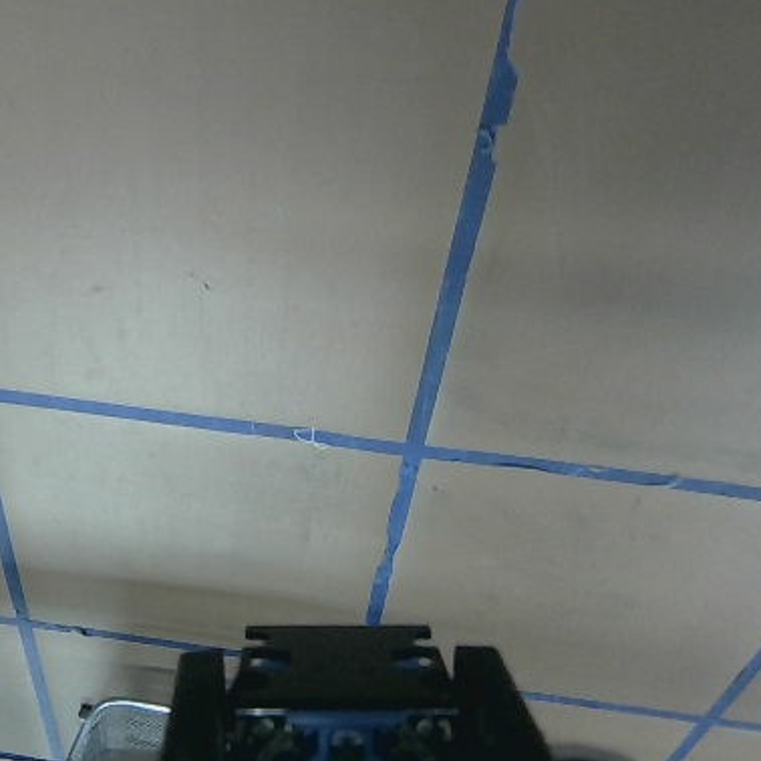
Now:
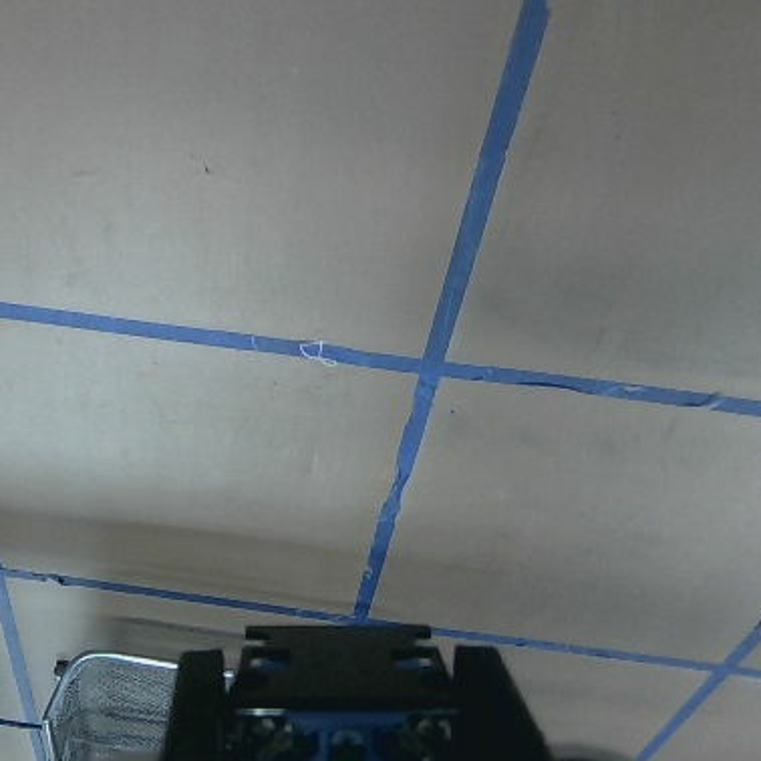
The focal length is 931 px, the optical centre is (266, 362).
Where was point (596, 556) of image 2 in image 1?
[577, 616]
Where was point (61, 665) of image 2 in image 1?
[85, 708]
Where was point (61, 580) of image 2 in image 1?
[84, 632]
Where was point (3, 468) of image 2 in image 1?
[31, 533]
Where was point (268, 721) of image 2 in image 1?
moved
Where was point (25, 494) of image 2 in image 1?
[51, 556]
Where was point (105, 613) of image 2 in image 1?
[126, 661]
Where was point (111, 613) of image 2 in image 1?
[131, 662]
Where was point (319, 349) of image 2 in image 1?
[311, 434]
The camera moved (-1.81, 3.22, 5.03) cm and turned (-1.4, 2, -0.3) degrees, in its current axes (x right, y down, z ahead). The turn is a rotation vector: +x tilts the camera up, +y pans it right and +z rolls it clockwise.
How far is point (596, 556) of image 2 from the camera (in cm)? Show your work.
In image 1: (577, 616)
Lens distortion: small
Without the rotation = (577, 616) rotated by (1.4, -2, 0.3) degrees = (538, 591)
Shift in x = 538 - 596 = -58 px
Pixels from centre = 538 - 266 = 272 px
Depth = (focal length * move right - pixels from centre * move ahead) / shift = (931 * (-1.81) - 272 * 5.03) / (-58) = (-1685.11 - 1368.16) / (-58) = -3053.27 / (-58) = 52.6 cm
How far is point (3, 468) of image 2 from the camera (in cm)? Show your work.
In image 1: (31, 533)
Lens distortion: small
Without the rotation = (31, 533) rotated by (1.4, -2, 0.3) degrees = (-4, 510)
Shift in y = 510 - 468 = 42 px
Pixels from centre = 510 - 362 = 148 px
Depth = (focal length * move down - pixels from centre * move ahead) / shift = (931 * 3.22 - 148 * 5.03) / 42 = (2997.82 - 744.44) / 42 = 2253.38 / 42 = 53.7 cm
